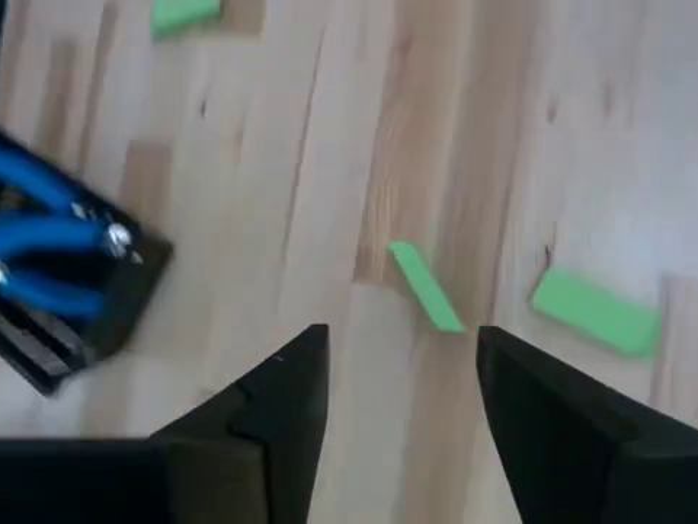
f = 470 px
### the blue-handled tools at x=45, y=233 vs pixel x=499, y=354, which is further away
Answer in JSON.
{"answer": "blue-handled tools at x=45, y=233"}

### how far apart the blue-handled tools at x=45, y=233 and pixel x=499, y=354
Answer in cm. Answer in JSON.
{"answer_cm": 28.4}

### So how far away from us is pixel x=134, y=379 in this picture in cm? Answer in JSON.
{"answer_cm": 30.9}

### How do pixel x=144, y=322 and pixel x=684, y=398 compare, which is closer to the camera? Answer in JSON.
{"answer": "pixel x=684, y=398"}

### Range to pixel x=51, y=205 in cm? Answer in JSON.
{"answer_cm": 28.5}

